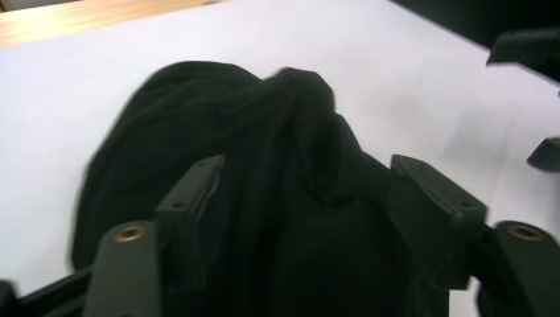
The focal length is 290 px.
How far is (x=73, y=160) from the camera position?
18.4 centimetres

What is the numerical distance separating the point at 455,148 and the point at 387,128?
66 millimetres

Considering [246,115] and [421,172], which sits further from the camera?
[246,115]

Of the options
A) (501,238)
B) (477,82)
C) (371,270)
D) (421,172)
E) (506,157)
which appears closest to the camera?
(501,238)

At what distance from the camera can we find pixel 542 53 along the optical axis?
0.212m

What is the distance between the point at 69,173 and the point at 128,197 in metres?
0.045

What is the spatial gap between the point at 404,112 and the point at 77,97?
0.286 metres

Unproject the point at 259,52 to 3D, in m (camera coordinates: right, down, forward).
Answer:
(-0.022, -0.112, 0.302)

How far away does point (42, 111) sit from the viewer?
0.203 m

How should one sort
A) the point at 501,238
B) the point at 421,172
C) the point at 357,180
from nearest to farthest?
1. the point at 501,238
2. the point at 421,172
3. the point at 357,180

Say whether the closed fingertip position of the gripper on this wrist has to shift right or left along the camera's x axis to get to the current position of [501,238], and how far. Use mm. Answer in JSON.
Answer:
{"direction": "right", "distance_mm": 39}

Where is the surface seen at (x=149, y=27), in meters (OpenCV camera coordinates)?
(-0.134, -0.135, 0.293)

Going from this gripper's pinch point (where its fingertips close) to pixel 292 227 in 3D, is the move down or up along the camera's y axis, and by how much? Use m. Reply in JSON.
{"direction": "down", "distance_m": 0.033}

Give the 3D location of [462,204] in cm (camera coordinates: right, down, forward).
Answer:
(4.5, 1.1, 7.0)

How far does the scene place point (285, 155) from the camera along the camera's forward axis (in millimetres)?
194

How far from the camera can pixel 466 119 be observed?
297 mm

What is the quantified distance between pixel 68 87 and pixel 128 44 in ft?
0.243

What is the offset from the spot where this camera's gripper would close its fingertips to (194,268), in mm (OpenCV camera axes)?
(-30, 19, -45)

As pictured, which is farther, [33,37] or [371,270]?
[33,37]

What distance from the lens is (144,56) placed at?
0.262m

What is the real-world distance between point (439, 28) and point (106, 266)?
1.678ft

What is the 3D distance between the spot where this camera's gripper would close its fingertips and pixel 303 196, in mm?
70

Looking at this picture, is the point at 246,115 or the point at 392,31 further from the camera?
the point at 392,31

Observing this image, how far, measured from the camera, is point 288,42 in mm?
324

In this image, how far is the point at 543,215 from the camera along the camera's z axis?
233 mm

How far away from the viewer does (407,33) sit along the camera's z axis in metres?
0.398

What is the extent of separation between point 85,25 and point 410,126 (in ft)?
1.164
